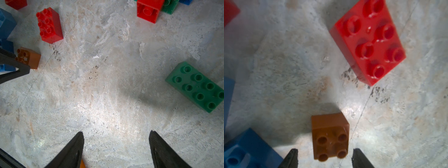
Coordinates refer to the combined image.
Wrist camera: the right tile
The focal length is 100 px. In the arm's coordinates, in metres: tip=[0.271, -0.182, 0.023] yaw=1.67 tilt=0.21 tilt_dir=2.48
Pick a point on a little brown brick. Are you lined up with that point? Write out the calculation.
Little brown brick: at (330, 136)
Where the gripper would land: (325, 152)
Gap right in the picture ≈ 0.004 m
Gap up in the picture ≈ 0.020 m
Picture right, in the arm's axes = (cos(yaw), sin(yaw)) = (cos(1.67), sin(1.67)) = (-0.099, 0.995)
Picture up, in the arm's axes = (-sin(yaw), cos(yaw)) = (-0.995, -0.099)
Move = gap right * picture right + gap up * picture up = 0.004 * (-0.099, 0.995) + 0.020 * (-0.995, -0.099) = (-0.020, 0.002) m
Target = tip + move = (0.271, -0.182) + (-0.020, 0.002) = (0.251, -0.180) m
Length of the move = sqrt((-0.020)^2 + 0.002^2) = 0.02010 m
Lined up (within 0.02 m)? 0.02010 >= 0.02, so no
